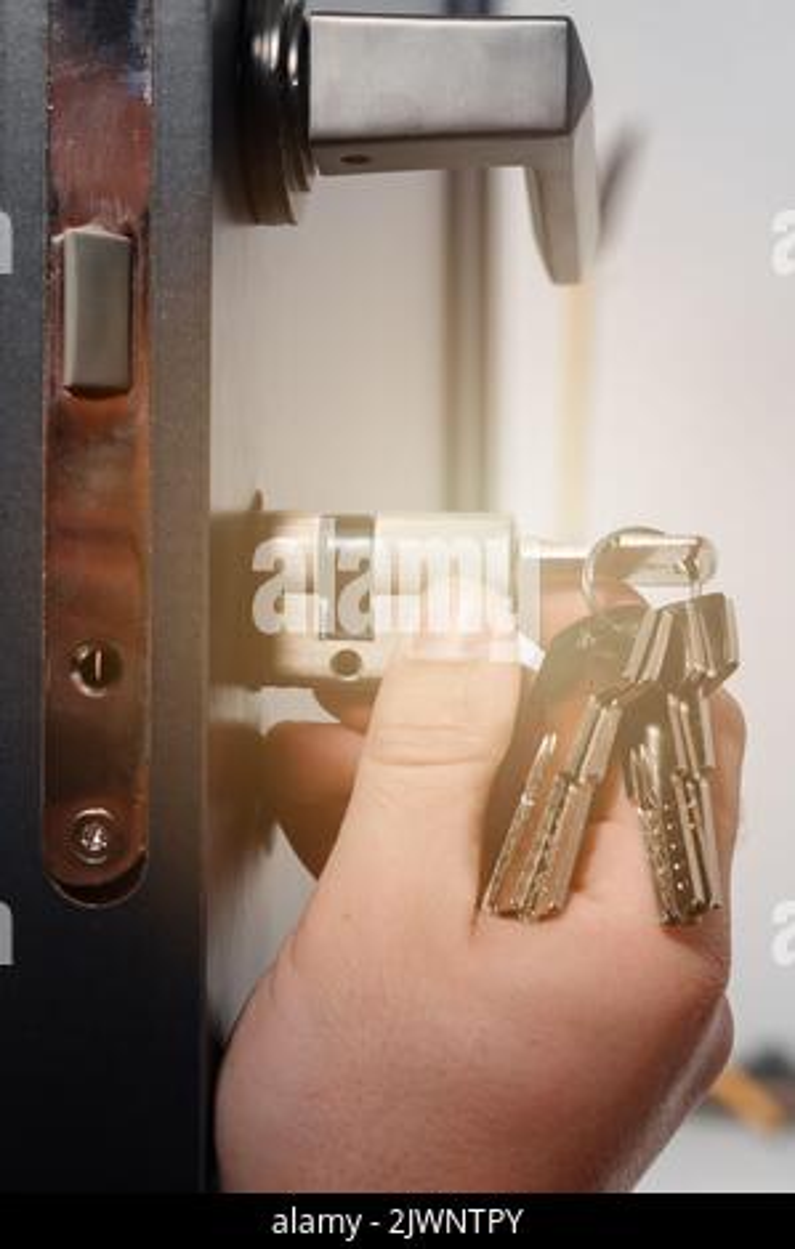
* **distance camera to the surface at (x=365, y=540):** 0.356 m
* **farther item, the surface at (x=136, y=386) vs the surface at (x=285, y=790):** The surface at (x=285, y=790)
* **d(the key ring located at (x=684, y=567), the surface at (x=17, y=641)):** 0.113 m
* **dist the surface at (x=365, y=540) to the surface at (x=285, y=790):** 0.061 m
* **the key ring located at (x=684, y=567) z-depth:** 0.364 m
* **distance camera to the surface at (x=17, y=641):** 0.331 m
